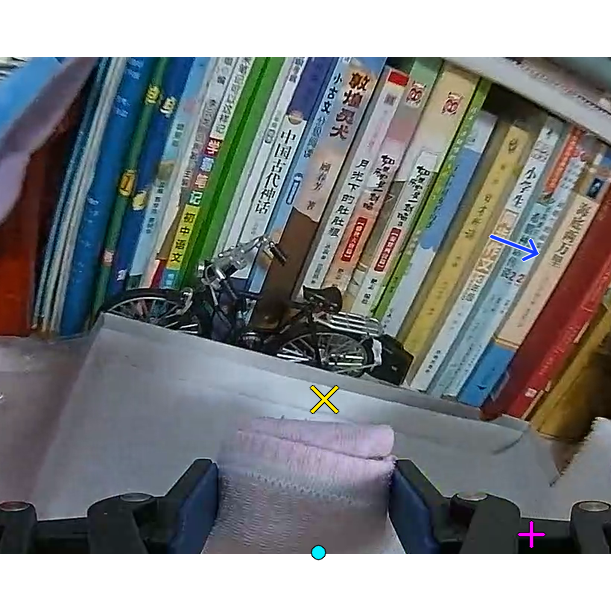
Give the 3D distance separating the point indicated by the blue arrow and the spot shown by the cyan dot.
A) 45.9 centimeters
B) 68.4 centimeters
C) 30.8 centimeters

C

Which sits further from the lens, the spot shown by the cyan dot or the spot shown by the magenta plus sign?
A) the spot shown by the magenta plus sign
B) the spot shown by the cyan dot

B

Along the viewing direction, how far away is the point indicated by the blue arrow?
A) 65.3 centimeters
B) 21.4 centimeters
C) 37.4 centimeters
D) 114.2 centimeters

C

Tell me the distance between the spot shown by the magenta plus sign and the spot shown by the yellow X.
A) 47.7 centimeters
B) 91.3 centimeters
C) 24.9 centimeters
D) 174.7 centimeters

C

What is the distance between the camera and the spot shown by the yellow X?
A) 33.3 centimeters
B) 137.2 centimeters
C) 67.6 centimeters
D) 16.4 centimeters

A

